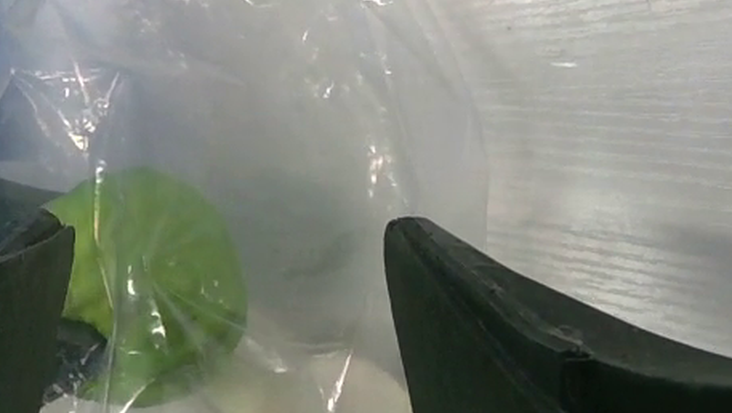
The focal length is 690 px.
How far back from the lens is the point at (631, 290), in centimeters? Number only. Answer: 18.8
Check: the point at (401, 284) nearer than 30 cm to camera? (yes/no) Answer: Yes
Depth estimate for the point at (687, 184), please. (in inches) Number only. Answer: 6.9
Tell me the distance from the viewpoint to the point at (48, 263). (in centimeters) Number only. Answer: 12.4
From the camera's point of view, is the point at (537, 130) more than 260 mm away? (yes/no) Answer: No
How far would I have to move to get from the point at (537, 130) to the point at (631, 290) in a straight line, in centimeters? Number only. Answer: 4.6
